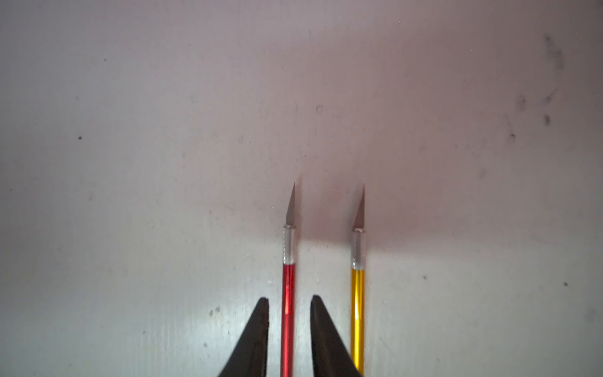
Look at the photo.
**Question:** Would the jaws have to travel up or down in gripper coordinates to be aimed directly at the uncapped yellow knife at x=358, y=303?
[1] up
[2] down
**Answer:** 2

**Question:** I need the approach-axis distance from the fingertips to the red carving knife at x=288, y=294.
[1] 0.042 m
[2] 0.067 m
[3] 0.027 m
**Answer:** 3

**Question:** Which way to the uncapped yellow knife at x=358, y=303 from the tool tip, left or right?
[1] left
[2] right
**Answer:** 2

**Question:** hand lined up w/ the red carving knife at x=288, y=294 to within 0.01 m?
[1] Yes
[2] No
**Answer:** 2

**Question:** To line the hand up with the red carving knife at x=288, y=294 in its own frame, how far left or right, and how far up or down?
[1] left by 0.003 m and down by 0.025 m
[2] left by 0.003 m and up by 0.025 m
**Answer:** 1

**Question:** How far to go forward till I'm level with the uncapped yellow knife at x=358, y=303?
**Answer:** 0.021 m

